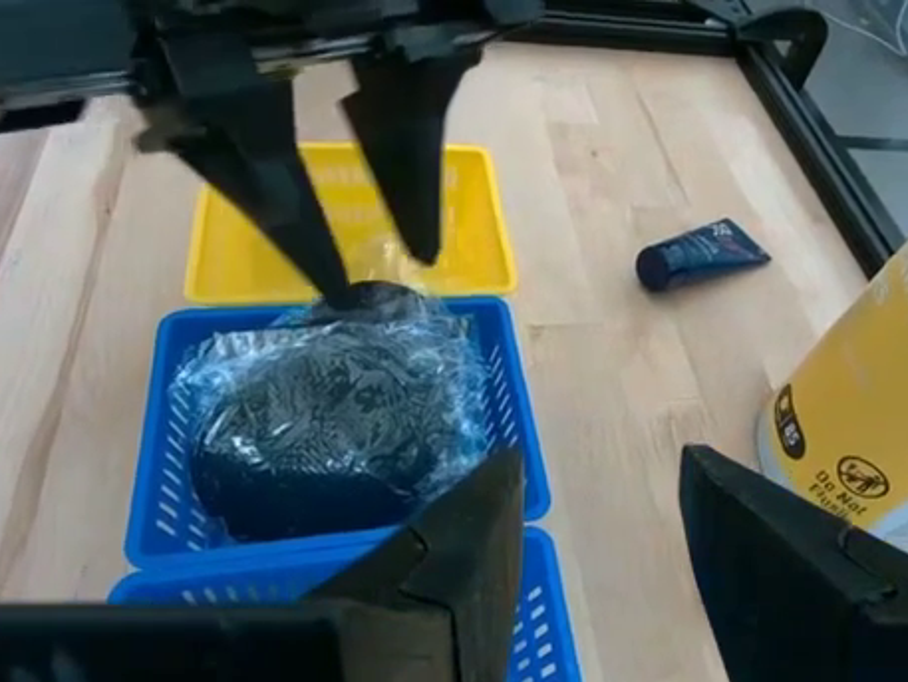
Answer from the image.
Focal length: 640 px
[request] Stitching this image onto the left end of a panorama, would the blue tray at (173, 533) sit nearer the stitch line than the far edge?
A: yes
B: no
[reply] B: no
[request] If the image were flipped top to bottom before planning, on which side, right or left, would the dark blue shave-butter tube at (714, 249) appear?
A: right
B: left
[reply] A: right
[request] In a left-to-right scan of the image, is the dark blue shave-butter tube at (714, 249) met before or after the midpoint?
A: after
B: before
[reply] A: after
